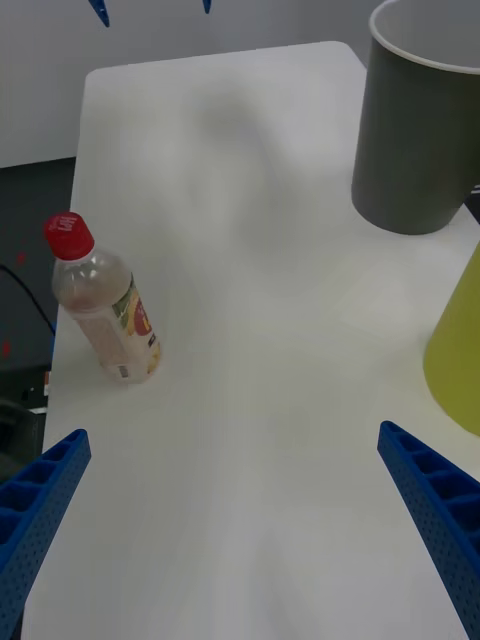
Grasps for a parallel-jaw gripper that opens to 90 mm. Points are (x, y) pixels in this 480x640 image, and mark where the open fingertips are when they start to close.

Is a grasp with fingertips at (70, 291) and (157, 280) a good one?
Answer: No

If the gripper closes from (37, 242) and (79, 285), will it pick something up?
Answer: Yes

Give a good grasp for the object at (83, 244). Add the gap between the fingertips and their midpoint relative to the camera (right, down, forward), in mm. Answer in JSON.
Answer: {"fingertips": [[44, 261], [109, 245]], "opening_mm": 52, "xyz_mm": [-127, -56, 314]}

